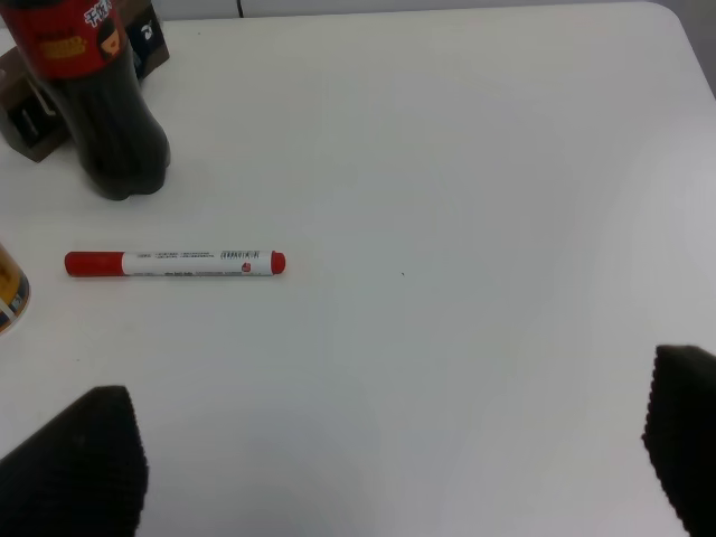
Looking at point (x=364, y=97) and point (x=463, y=292), the one further back is point (x=364, y=97).
The camera sees point (x=148, y=320) at a depth of 17 inches.
Measured from the camera, point (x=382, y=138) is 21 inches away.
distance from point (x=364, y=97) to point (x=464, y=118) is roughly 3 inches
Seen from the camera, point (x=464, y=118) lies at a depth of 22 inches.
